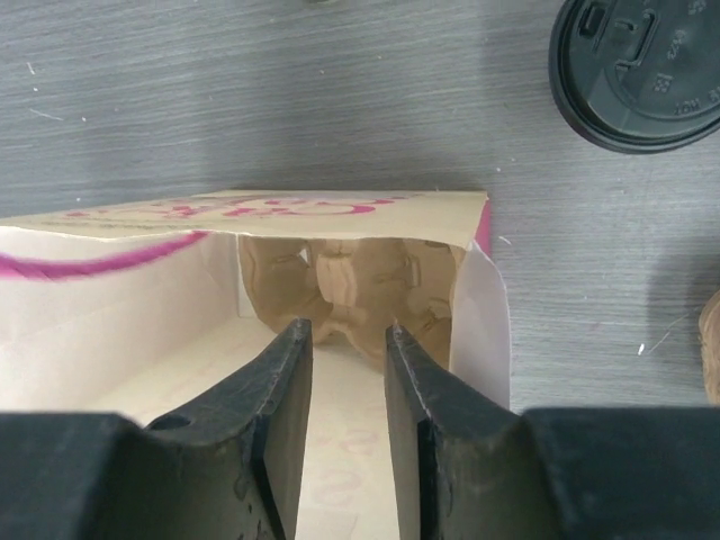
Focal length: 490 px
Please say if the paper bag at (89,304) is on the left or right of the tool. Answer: Left
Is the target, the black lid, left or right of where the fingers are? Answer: Right
